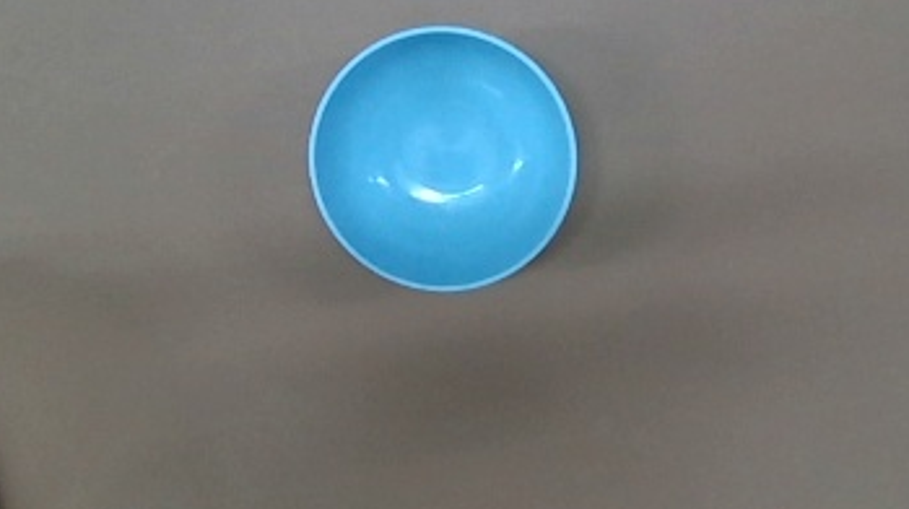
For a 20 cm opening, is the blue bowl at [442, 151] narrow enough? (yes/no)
Yes
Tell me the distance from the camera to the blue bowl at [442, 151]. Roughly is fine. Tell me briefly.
55 cm.
